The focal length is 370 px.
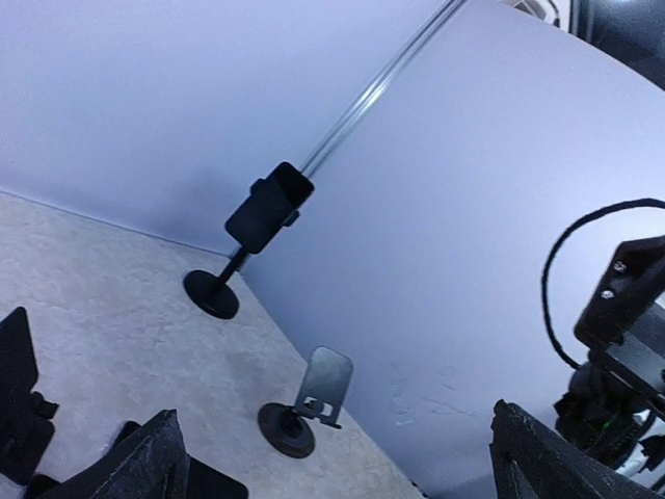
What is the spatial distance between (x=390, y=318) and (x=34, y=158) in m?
0.695

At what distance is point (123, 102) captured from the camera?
47.6cm

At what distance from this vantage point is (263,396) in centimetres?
50.0

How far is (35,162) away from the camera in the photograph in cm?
42.6

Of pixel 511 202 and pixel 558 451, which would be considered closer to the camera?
pixel 558 451

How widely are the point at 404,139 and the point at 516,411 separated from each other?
751mm

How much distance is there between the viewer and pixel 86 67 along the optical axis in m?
0.398

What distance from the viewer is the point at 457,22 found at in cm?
76.1

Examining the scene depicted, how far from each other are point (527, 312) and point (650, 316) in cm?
49.4

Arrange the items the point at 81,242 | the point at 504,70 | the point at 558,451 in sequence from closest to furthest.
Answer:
the point at 558,451 → the point at 81,242 → the point at 504,70

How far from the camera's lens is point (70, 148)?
457 mm

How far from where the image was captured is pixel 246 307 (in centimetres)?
69.9

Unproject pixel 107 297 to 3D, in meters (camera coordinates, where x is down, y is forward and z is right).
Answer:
(0.063, 0.423, -0.300)

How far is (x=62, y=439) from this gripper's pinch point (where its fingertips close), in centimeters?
29.3

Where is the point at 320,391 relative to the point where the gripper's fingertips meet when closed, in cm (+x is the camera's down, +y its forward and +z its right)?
(13.1, 35.5, -1.8)

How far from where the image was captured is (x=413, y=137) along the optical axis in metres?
0.762

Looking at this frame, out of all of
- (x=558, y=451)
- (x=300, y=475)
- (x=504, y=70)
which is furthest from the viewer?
(x=504, y=70)

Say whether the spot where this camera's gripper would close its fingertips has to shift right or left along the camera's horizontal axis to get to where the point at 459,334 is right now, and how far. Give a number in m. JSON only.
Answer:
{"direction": "right", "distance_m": 0.231}

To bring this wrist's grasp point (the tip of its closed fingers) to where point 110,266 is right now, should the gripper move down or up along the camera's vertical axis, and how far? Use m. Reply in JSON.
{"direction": "up", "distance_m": 0.026}

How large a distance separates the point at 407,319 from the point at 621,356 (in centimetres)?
54.8

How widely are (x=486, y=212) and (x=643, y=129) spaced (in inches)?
15.45

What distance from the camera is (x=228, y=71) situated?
1.856 ft

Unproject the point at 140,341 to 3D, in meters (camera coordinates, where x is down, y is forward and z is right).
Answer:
(0.115, 0.411, -0.243)

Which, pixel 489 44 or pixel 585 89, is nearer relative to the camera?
pixel 585 89

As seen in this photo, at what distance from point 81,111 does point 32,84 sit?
9.4cm

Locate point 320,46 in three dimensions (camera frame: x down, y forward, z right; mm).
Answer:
(-402, 650, -26)

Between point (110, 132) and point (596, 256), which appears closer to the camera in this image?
point (110, 132)
